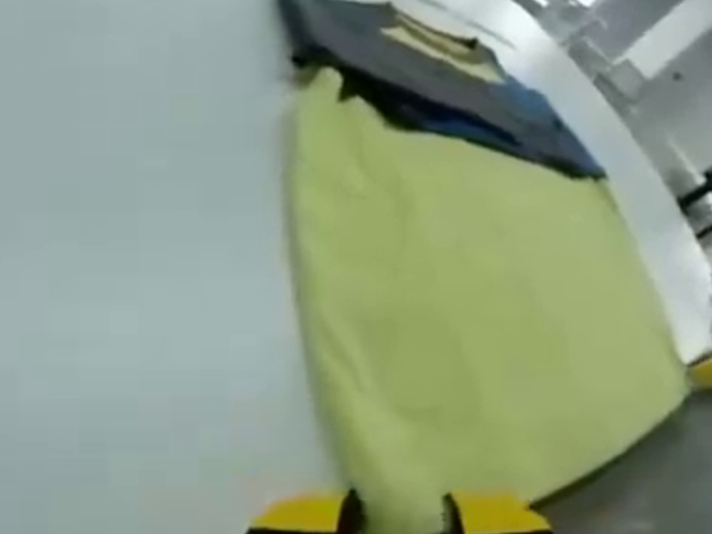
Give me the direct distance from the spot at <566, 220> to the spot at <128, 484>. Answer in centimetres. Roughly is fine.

32 cm.

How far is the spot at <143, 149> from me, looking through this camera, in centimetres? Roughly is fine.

15 cm.

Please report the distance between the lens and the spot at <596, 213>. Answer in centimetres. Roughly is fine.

32 cm.

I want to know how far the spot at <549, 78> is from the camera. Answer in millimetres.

565 mm.

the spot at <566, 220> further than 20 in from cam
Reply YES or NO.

NO.

